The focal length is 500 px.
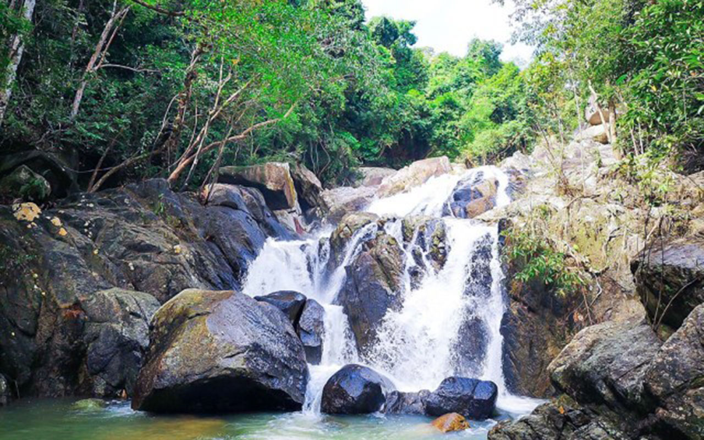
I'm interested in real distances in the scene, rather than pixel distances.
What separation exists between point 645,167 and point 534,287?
4.30m

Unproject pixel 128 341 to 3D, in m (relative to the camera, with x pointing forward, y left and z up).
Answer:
(9.53, 4.25, -2.31)

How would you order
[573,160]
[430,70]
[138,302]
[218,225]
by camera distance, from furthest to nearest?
[430,70] → [573,160] → [218,225] → [138,302]

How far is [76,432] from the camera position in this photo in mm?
7027

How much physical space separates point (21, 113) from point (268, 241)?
8442mm

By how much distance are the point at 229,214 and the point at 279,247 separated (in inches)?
77.6

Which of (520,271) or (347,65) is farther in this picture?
(347,65)

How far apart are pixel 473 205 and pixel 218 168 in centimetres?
957

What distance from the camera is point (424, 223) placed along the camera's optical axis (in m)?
14.3

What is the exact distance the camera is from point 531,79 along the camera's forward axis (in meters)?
12.7

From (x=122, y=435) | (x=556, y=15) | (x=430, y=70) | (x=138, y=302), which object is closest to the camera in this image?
(x=122, y=435)

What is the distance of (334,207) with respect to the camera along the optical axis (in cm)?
2222

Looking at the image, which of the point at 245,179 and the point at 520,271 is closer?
the point at 520,271

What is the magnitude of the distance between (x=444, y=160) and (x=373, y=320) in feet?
47.9

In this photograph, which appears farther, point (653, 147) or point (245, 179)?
point (245, 179)

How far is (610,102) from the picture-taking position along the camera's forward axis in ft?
45.3

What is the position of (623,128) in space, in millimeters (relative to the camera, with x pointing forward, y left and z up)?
(8539, -4641, 1553)

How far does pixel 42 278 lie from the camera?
31.8ft

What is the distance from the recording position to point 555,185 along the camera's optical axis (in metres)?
12.0

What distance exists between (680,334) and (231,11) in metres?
9.60

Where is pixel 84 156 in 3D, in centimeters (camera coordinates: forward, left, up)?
(1523, 813, 193)

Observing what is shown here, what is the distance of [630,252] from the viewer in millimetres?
10461

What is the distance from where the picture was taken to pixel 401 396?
31.4 ft
